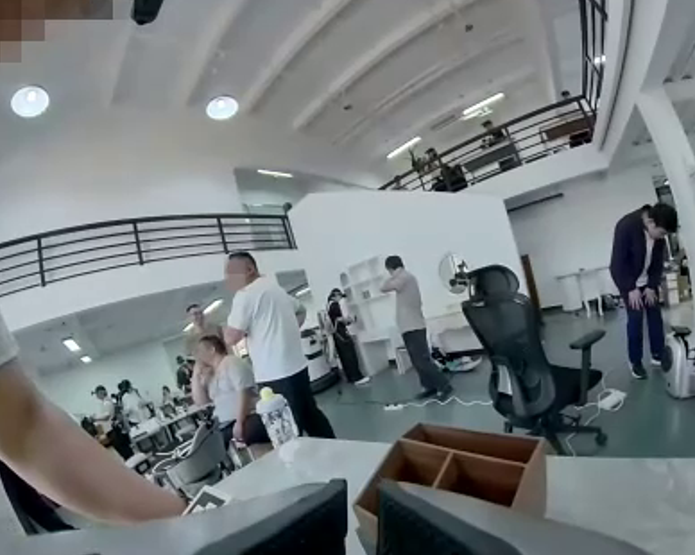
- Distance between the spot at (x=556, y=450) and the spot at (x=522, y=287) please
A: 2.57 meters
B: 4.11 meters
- A: 2.57 meters
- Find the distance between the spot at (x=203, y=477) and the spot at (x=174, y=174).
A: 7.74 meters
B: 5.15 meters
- B: 5.15 meters
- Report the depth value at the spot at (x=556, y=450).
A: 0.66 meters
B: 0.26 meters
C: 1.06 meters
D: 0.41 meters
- C: 1.06 meters
